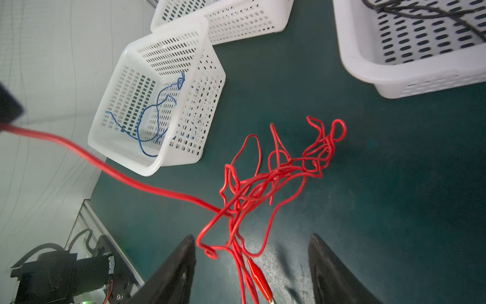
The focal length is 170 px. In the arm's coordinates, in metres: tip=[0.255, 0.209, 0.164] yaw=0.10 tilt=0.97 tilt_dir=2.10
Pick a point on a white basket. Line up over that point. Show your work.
White basket: at (126, 161)
Spot straight below the gripper: (311, 229)
Offset right in the image ~ -0.271 m
Offset up in the image ~ 0.098 m
Image right, in the arm's axes = (cos(yaw), sin(yaw)) = (cos(0.10), sin(0.10)) = (0.995, 0.100)
Image up, in the arm's axes = (-sin(yaw), cos(yaw)) = (-0.100, 0.995)
Move = offset right * image right + offset up * image up = -0.271 * (0.995, 0.100) + 0.098 * (-0.100, 0.995) = (-0.279, 0.070) m
Target = tip + move = (0.255, 0.209) + (-0.279, 0.070) = (-0.024, 0.279) m
Distance to move = sqrt((-0.279)**2 + 0.070**2) = 0.288 m
Lined up before the move (within 0.02 m)? 0.288 >= 0.02, so no
